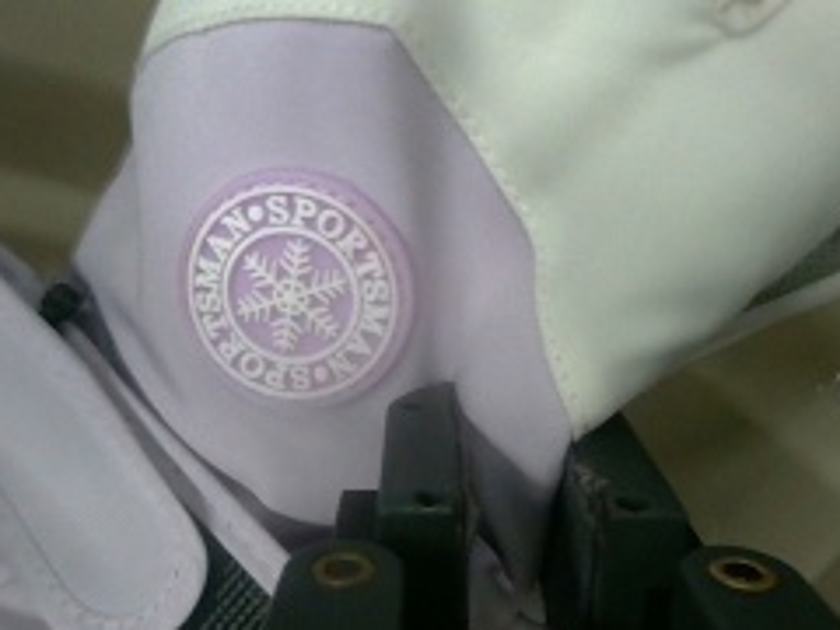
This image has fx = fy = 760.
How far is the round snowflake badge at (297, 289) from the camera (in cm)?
8.1
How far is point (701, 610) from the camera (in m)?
0.065
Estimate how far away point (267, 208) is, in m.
0.080
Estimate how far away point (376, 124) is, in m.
0.077
